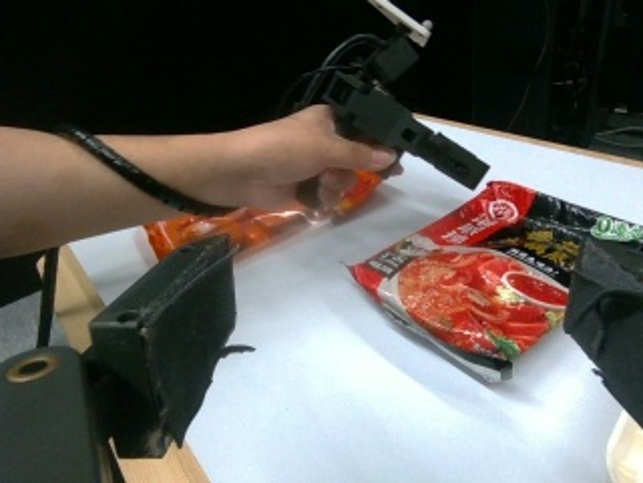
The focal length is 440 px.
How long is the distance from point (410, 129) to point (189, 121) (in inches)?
44.23

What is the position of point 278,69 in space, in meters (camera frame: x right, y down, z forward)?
(-0.137, -0.554, 1.419)

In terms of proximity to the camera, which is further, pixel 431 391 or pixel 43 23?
pixel 43 23

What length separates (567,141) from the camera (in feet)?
5.551

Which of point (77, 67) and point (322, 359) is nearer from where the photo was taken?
point (322, 359)

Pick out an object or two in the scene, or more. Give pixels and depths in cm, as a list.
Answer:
- packet (475,292): 28.7 cm

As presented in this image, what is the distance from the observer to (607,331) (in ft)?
0.262

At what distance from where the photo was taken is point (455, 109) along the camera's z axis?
5.323ft

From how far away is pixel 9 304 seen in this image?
150.4cm

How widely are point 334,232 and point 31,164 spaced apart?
0.256 m

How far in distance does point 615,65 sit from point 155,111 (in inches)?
77.42

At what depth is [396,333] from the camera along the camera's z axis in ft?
1.059

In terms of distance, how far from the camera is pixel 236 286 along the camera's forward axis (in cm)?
40.8

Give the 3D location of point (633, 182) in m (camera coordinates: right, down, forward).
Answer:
(0.322, -0.061, 0.423)

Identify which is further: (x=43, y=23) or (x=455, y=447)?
(x=43, y=23)

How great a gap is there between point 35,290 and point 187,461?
149.9 cm

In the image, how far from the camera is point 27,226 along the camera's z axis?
0.304 metres

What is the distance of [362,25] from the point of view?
5.046 ft
